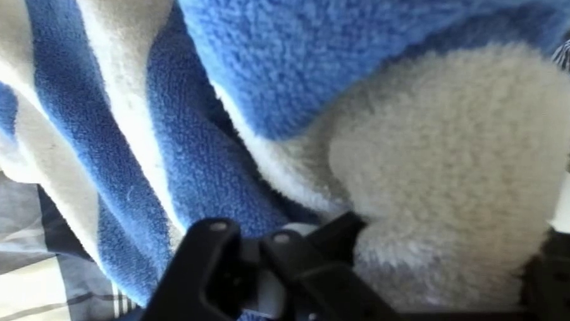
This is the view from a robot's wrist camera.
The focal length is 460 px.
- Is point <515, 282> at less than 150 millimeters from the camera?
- yes
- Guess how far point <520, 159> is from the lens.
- Looks like 103 millimeters.
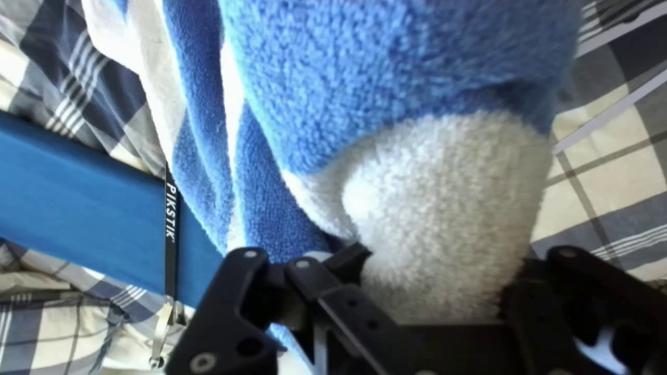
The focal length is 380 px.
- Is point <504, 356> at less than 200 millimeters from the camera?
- yes
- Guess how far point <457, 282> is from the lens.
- Looks like 110 millimeters.
